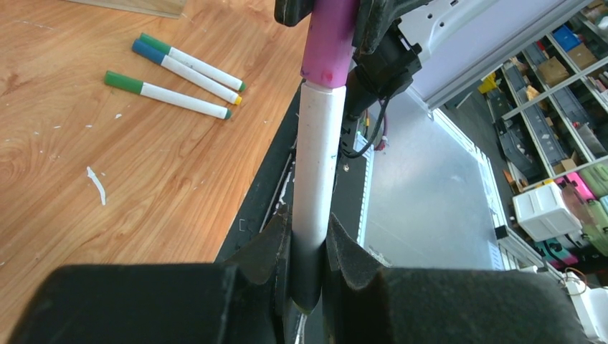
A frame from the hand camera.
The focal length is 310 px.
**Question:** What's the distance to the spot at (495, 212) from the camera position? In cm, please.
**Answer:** 74.7 cm.

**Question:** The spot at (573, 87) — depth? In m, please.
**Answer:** 4.306 m.

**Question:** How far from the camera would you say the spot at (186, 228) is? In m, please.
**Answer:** 0.265 m.

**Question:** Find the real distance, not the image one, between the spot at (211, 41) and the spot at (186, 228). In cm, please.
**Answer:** 25.8 cm.

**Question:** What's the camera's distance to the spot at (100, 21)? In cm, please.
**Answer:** 30.9 cm.

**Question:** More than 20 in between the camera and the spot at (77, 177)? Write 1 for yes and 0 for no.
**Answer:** 0

